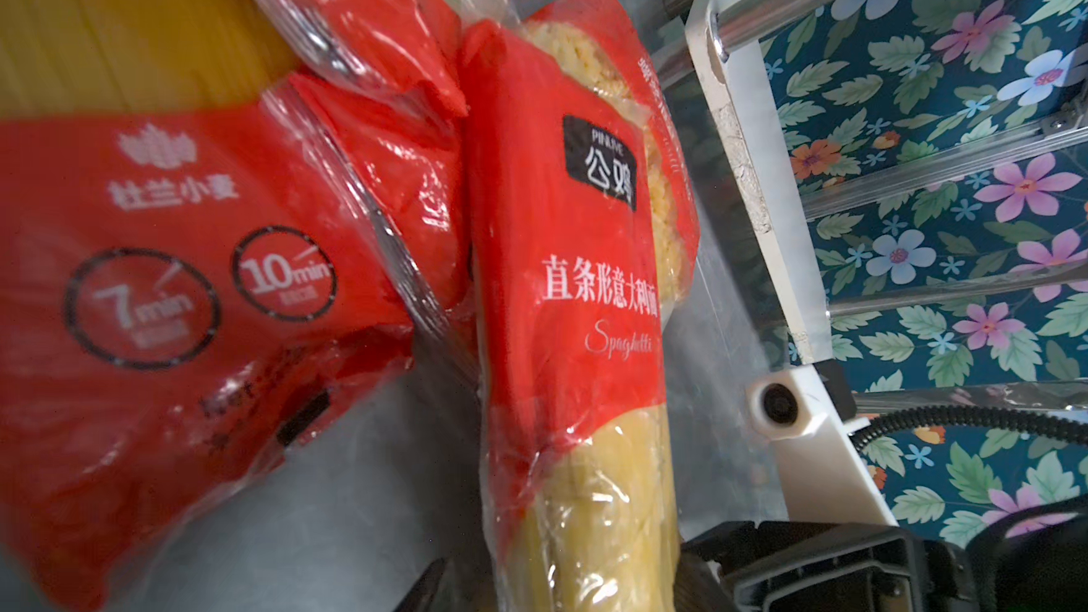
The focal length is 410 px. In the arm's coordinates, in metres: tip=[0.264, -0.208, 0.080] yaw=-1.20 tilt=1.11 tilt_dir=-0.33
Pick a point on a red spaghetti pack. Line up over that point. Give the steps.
Red spaghetti pack: at (204, 313)
Where the gripper would land: (517, 575)
Gap right in the picture ~ -0.065 m
Gap up in the picture ~ 0.051 m
Picture right, in the arm's axes = (cos(yaw), sin(yaw)) = (cos(-1.20), sin(-1.20)) = (0.362, -0.932)
Picture up, in the arm's axes = (-sin(yaw), cos(yaw)) = (0.932, 0.362)
Move = gap right * picture right + gap up * picture up = -0.065 * (0.362, -0.932) + 0.051 * (0.932, 0.362) = (0.024, 0.079) m
Goal = tip + move = (0.264, -0.208) + (0.024, 0.079) = (0.288, -0.129) m
Distance to move = sqrt(0.024**2 + 0.079**2) = 0.083 m
Lined up to begin with (within 0.02 m)? 0.083 >= 0.02, so no
